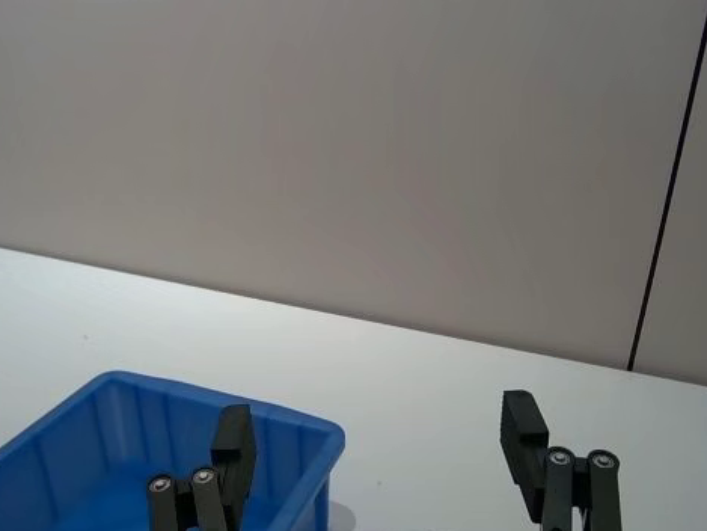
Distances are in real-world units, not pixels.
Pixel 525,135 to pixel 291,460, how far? About 330 mm, straight-line.
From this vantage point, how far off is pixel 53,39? The depth is 657 mm.
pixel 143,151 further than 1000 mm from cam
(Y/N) N
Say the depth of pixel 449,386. 518 mm, roughly.
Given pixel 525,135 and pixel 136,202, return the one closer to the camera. Pixel 525,135 is closer to the camera.
